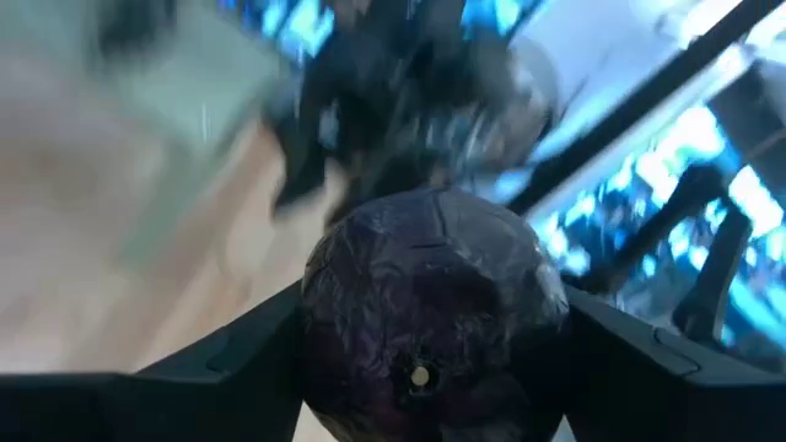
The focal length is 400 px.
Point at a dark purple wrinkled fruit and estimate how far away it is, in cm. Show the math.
Location: (435, 306)
Edges: (305, 315), (565, 315)
Apparent size = 565 - 305 = 260 px
True size ≈ 5.3 cm
Depth = focal length * true size / apparent size = 400 * 5.3 / 260 = 8.2 cm
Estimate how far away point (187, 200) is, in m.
0.382
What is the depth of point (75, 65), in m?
0.207
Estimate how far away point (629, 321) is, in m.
0.078
